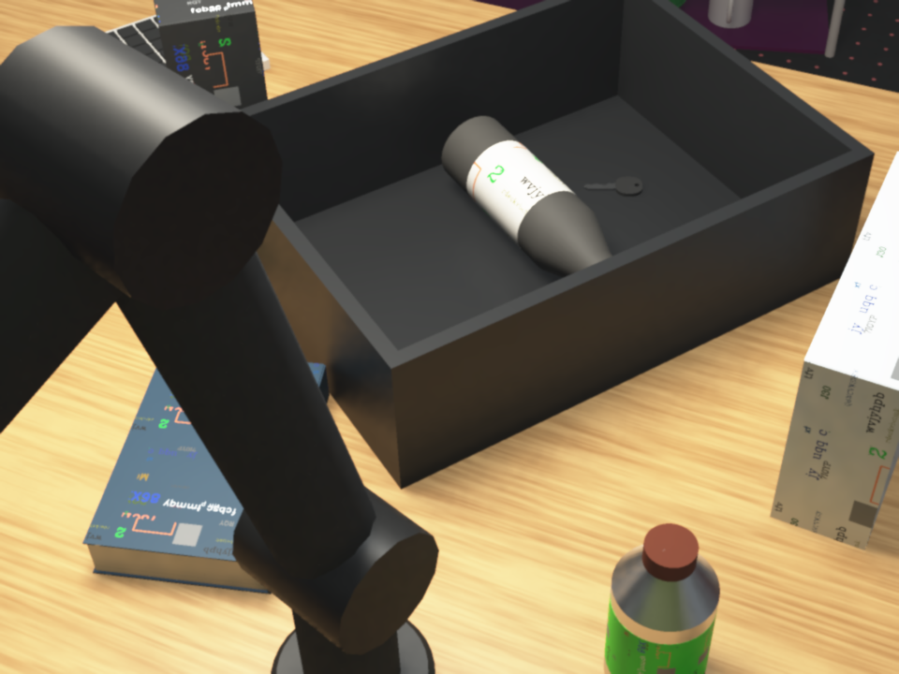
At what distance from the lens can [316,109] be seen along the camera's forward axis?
109.5cm

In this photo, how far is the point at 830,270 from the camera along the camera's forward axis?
1080mm

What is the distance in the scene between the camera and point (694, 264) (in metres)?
0.98

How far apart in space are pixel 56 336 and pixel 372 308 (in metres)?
0.58

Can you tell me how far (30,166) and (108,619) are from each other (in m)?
0.49

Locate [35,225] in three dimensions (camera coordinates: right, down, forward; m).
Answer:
(-0.142, -0.038, 0.482)

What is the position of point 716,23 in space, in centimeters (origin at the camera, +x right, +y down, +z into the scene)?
(50.3, -58.9, 264.2)

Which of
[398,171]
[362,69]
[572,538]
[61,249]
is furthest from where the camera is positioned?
[398,171]

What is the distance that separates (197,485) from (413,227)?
12.64 inches

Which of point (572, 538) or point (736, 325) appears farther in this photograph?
point (736, 325)

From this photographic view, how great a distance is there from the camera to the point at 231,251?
496 millimetres

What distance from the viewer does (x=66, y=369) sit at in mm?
1049

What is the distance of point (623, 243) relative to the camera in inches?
44.35

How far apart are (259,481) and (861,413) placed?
1.286 feet

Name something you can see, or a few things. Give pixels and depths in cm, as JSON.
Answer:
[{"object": "bottle", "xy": [523, 197], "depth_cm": 108.4}]

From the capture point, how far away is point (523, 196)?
1.08 metres

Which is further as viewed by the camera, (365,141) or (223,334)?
(365,141)

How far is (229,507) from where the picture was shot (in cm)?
91.1
